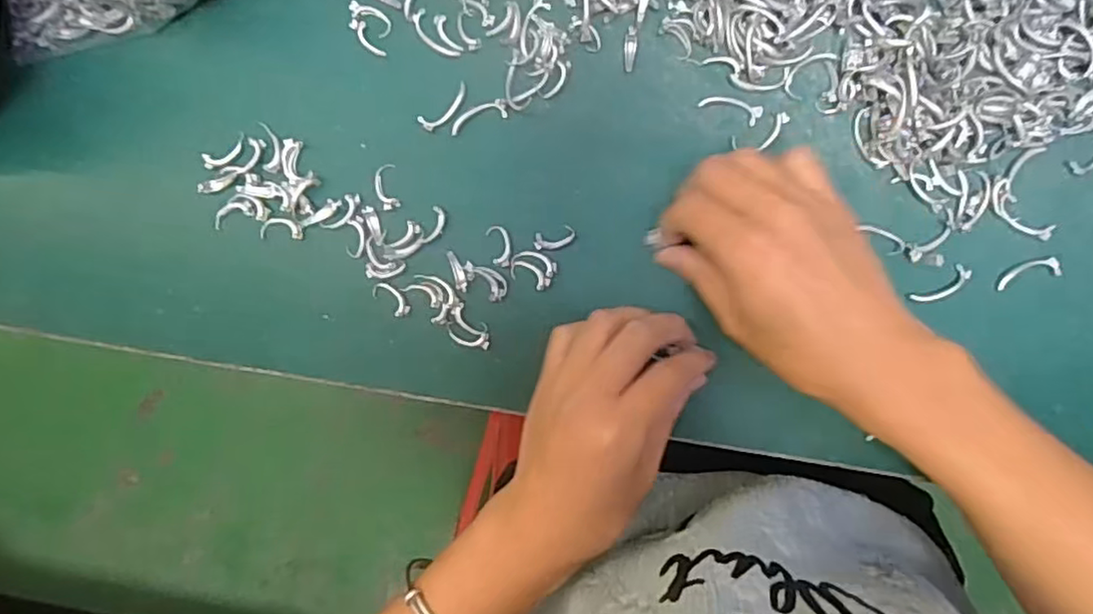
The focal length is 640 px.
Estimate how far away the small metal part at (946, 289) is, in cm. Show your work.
Edges: (916, 303), (971, 269)
Actual size ≈ 3.2 cm
Apparent size = √((971 − 916)² + (303 − 269)²) = 65 px
Depth = focal length × actual size ÷ apparent size = 640 × 3.2 ÷ 65 = 31.5 cm
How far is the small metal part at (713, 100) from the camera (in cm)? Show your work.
Edges: (700, 100), (760, 118)
Actual size ≈ 3.1 cm
Apparent size = √((760 − 700)² + (118 − 100)²) = 63 px
Depth = focal length × actual size ÷ apparent size = 640 × 3.1 ÷ 63 = 31.5 cm
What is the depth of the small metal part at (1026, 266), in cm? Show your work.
Edges: (996, 282), (1061, 264)
Actual size ≈ 3.3 cm
Apparent size = √((1061 − 996)² + (282 − 264)²) = 67 px
Depth = focal length × actual size ÷ apparent size = 640 × 3.3 ÷ 67 = 31.5 cm
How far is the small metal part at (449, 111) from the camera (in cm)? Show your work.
Edges: (418, 122), (466, 85)
Actual size ≈ 3.0 cm
Apparent size = √((466 − 418)² + (122 − 85)²) = 61 px
Depth = focal length × actual size ÷ apparent size = 640 × 3.0 ÷ 61 = 31.5 cm
